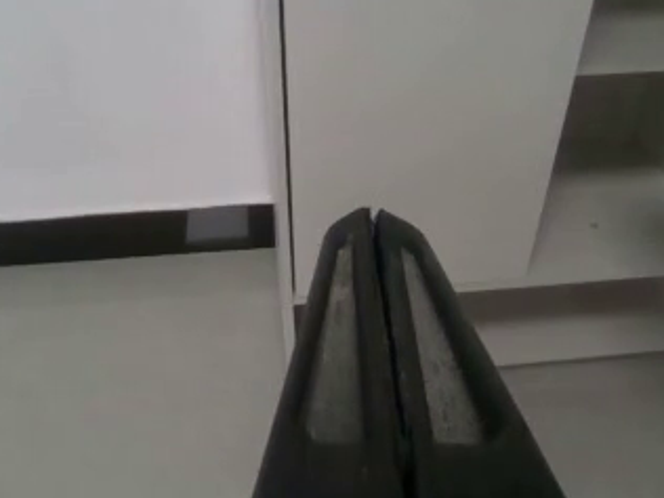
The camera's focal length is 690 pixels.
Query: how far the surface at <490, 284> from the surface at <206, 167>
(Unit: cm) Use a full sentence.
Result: A straight line from the surface at <490, 284> to the surface at <206, 167> would be 37 cm long.
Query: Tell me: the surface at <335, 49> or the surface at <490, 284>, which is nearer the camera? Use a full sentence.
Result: Between the surface at <335, 49> and the surface at <490, 284>, the one that comes first in depth is the surface at <335, 49>.
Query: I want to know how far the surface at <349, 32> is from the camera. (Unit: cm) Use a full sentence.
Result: The distance between the lens and the surface at <349, 32> is 50 cm.
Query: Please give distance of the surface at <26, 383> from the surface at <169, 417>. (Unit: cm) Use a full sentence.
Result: The surface at <26, 383> and the surface at <169, 417> are 17 cm apart.
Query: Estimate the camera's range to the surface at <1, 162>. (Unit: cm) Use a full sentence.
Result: In camera coordinates, the surface at <1, 162> has a depth of 80 cm.
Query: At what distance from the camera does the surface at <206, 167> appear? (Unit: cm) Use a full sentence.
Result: The surface at <206, 167> is at a depth of 84 cm.
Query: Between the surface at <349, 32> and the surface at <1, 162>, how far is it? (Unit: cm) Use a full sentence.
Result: The surface at <1, 162> and the surface at <349, 32> sit about 50 cm from each other.
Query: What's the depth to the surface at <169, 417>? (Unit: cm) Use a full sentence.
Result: In camera coordinates, the surface at <169, 417> has a depth of 72 cm.
